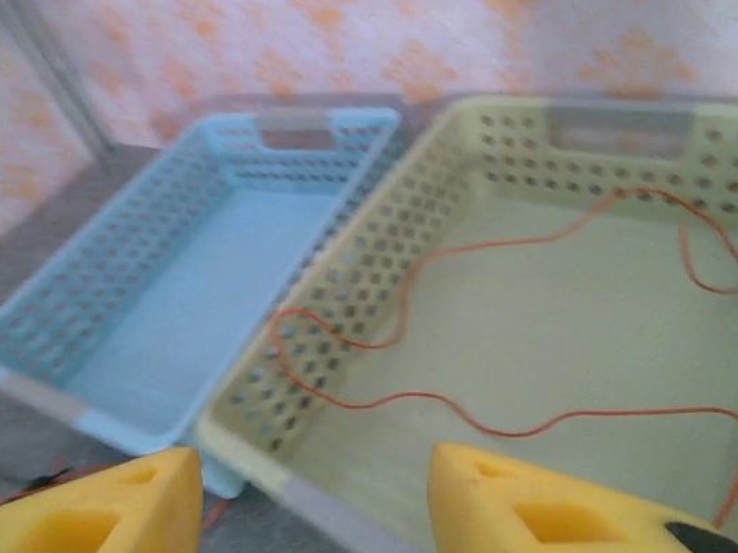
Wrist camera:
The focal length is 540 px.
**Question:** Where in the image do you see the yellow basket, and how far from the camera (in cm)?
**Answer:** (x=417, y=230), 36.8cm

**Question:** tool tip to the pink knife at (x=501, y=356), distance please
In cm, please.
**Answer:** There isn't a pink knife in this view.

